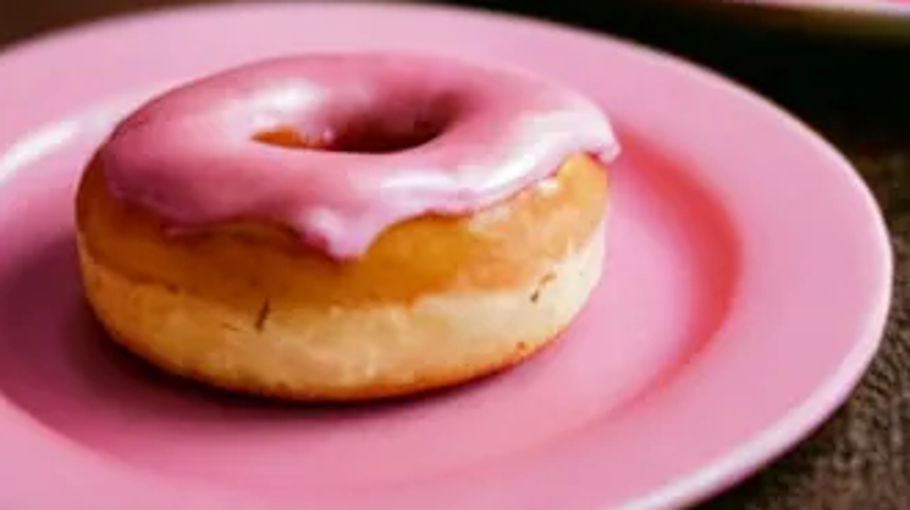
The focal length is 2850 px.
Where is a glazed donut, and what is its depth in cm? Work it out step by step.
Position in the image: (348, 224)
Opposite edges: (84, 246), (602, 202)
Span in the image = sqrt((602 - 84)^2 + (246 - 202)^2) = 520 px
Actual span: about 8.8 cm
Depth = focal length * actual span / span in the image = 2850 * 8.8 / 520 = 48.2 cm
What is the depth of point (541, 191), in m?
0.493
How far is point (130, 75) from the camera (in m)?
0.594
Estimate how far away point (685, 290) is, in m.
0.514
